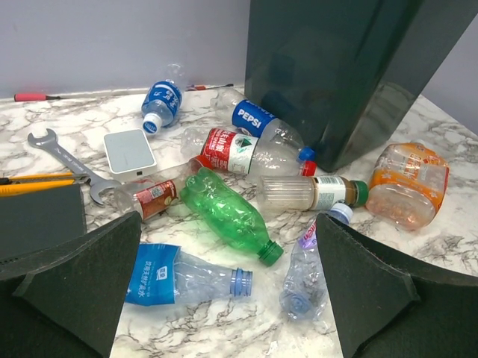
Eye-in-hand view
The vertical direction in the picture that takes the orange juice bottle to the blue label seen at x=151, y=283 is down.
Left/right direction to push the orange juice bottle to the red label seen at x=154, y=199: left.
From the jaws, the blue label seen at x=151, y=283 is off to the left as seen in the photo.
